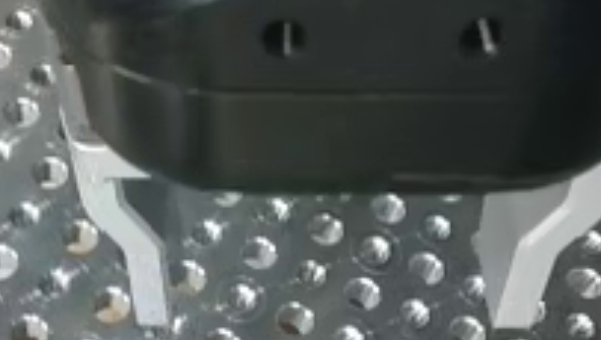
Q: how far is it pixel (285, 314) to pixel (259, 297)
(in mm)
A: 8 millimetres
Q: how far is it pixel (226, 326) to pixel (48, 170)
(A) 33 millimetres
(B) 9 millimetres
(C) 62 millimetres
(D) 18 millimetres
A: C
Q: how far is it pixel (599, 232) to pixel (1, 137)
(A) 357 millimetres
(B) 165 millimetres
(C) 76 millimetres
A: B
